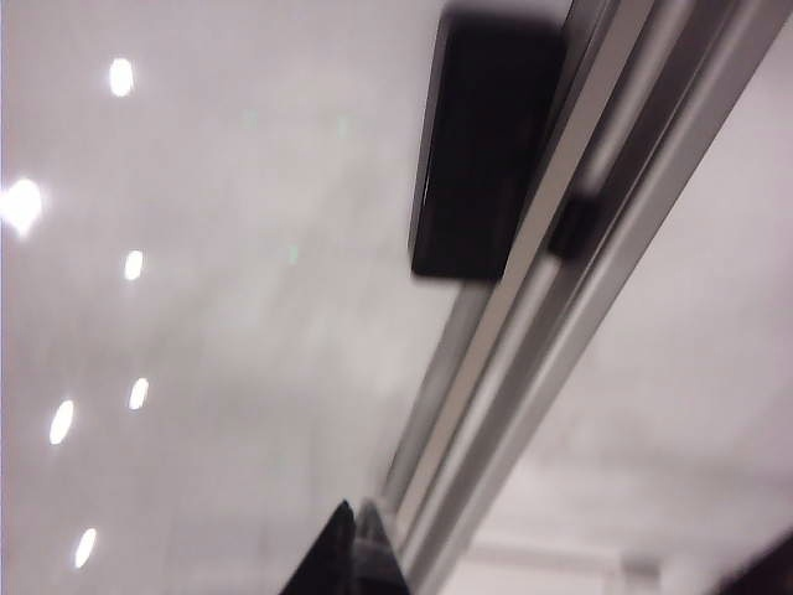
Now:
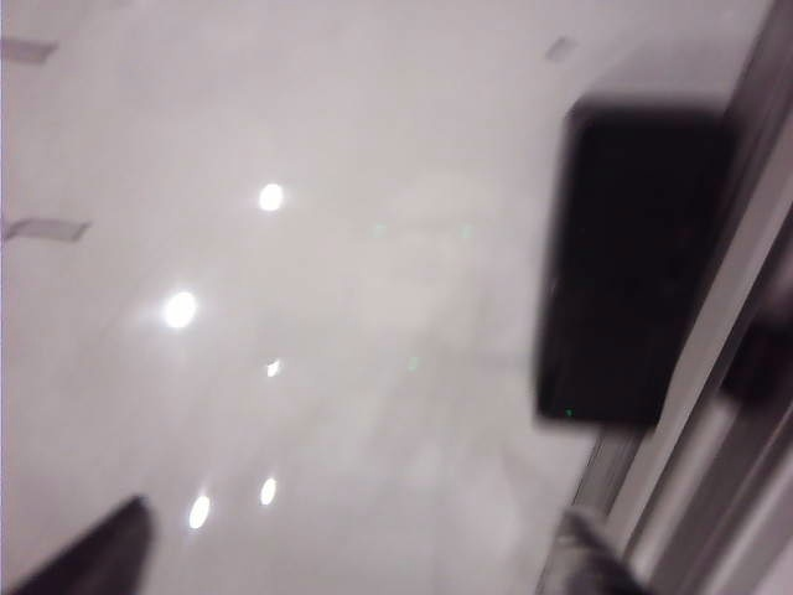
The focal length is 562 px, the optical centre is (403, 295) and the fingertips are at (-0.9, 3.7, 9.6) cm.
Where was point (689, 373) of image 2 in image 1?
[526, 241]
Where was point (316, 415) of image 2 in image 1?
[200, 301]
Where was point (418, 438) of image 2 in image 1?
[304, 318]
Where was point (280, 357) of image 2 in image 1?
[154, 248]
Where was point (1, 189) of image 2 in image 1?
out of view
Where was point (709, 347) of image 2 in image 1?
[541, 221]
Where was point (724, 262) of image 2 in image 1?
[554, 153]
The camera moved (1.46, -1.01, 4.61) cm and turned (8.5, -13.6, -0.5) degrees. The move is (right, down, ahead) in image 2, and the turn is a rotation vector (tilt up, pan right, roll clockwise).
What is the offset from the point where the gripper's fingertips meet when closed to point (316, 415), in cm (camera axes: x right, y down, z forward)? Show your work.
In image 1: (200, 301)
Lens distortion: small
With the camera's turn undone = (200, 301) rotated by (-8.5, 13.6, 0.5) degrees = (340, 382)
Disparity in y = 382 - 415 = -33 px
Pixels from centre = 382 - 295 = 87 px
Depth = (focal length * move down - pixels from centre * move ahead) / disparity = (562 * (-1.01) - 87 * 4.61) / (-33) = (-567.62 - 401.07) / (-33) = -968.69 / (-33) = 29.4 cm
Right of the camera = (x - centre x) * depth / focal length = (316 - 403) * 29.4 / 562 = -4.6 cm
Down from the camera = (y - centre y) * depth / focal length = (415 - 295) * 29.4 / 562 = 6.3 cm
Offset = (right, down, depth) - fingertips = (-4.6, 6.3, 29.4) - (-0.9, 3.7, 9.6) = (-3.7, 2.6, 19.8) cm
Between the fingers? no
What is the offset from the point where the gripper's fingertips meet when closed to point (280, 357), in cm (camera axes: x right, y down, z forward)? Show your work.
In image 1: (154, 248)
Lens distortion: small
With the camera's turn undone = (154, 248) rotated by (-8.5, 13.6, 0.5) degrees = (301, 331)
Disparity in y = 331 - 357 = -26 px
Pixels from centre = 331 - 295 = 36 px
Depth = (focal length * move down - pixels from centre * move ahead) / disparity = (562 * (-1.01) - 36 * 4.61) / (-26) = (-567.62 - 165.96) / (-26) = -733.58 / (-26) = 28.2 cm
Right of the camera = (x - centre x) * depth / focal length = (280 - 403) * 28.2 / 562 = -6.2 cm
Down from the camera = (y - centre y) * depth / focal length = (357 - 295) * 28.2 / 562 = 3.1 cm
Offset = (right, down, depth) - fingertips = (-6.2, 3.1, 28.2) - (-0.9, 3.7, 9.6) = (-5.3, -0.6, 18.6) cm
Between the fingers? no
